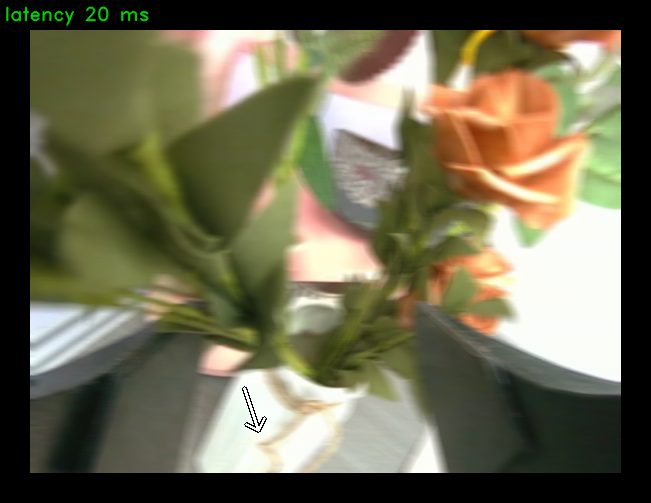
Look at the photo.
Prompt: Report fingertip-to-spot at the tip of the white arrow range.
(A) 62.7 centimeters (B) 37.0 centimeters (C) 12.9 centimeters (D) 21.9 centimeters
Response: C

